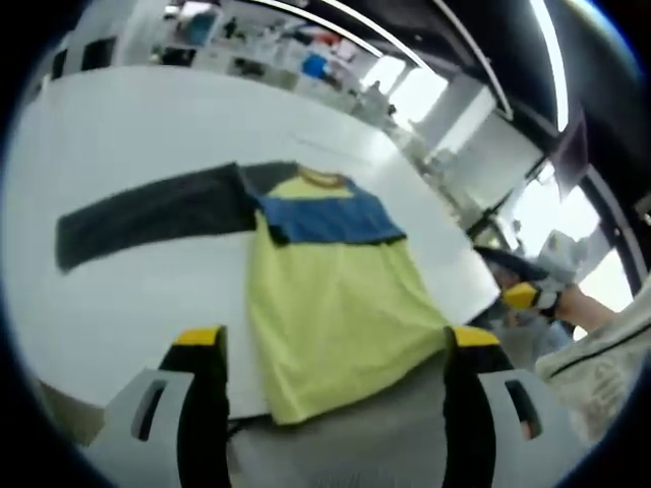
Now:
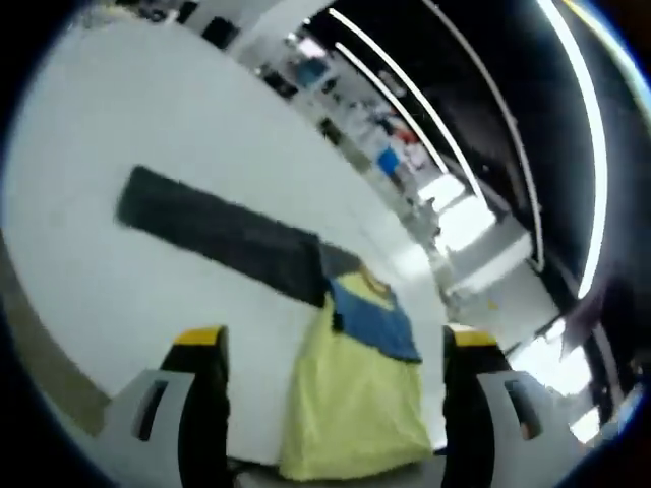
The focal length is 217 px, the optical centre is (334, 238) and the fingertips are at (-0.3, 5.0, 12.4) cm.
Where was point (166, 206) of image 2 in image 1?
[88, 228]
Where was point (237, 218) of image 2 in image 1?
[143, 197]
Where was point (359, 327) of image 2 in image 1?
[309, 229]
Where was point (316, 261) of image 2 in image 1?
[239, 187]
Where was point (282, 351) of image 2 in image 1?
[226, 290]
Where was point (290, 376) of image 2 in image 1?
[245, 310]
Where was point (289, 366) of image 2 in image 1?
[241, 300]
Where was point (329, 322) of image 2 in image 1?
[267, 239]
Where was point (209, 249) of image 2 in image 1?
[133, 238]
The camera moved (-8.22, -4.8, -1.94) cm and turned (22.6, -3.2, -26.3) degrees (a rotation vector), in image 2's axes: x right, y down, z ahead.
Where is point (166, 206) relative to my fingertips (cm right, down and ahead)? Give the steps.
In image 1: (88, 228)
Lens distortion: too large to triangulate
Estimated depth ≈ 18.8 cm
Right of the camera ≈ -18.9 cm
Down from the camera ≈ -3.6 cm
Offset = (right, down, depth) - fingertips = (-18.9, -3.6, 18.8) - (-0.3, 5.0, 12.4) = (-18.6, -8.6, 6.4) cm
Would closing now pinch that exact spot? no
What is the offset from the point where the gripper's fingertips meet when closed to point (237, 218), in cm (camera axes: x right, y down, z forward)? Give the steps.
In image 1: (143, 197)
Lens distortion: too large to triangulate
Estimated depth ≈ 27.5 cm
Right of the camera ≈ -13.2 cm
Down from the camera ≈ -2.8 cm
Offset = (right, down, depth) - fingertips = (-13.2, -2.8, 27.5) - (-0.3, 5.0, 12.4) = (-12.9, -7.8, 15.1) cm
Would closing now pinch that exact spot? no
